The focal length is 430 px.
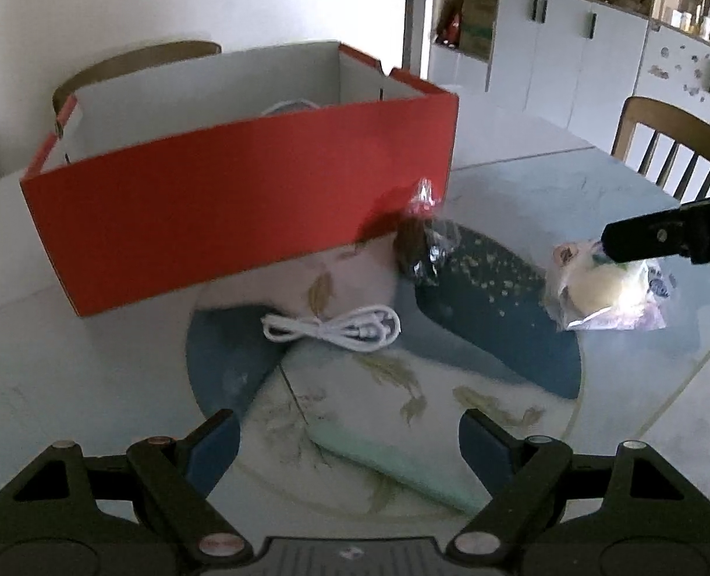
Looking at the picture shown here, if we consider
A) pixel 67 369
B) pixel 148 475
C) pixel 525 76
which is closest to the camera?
pixel 148 475

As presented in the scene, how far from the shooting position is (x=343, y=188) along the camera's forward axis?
0.910 feet

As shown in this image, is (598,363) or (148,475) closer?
(148,475)

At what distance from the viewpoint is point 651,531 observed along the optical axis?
51 millimetres

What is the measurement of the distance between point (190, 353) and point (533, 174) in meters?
0.374

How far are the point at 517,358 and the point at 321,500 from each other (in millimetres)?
137

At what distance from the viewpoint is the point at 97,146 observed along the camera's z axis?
35.7 centimetres

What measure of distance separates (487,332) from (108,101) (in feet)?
1.258

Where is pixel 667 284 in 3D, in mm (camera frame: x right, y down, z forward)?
(205, -5, 233)

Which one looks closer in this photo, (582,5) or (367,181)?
(367,181)

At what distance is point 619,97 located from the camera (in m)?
1.693

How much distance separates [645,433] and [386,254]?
0.685 feet

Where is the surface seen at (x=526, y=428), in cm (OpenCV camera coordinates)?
(8.9, 7.2, 20.5)

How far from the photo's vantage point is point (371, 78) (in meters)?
0.361

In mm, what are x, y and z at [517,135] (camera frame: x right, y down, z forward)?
(206, -197, 506)

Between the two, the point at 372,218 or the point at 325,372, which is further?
the point at 372,218

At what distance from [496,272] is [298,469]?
0.631 feet

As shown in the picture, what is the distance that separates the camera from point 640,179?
45.2 cm

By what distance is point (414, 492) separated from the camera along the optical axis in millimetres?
180

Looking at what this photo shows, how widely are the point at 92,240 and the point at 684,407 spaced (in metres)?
0.375

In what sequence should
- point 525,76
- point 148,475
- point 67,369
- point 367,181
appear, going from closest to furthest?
point 148,475 < point 67,369 < point 367,181 < point 525,76

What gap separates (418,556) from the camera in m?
0.054

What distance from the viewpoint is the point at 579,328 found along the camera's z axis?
257mm
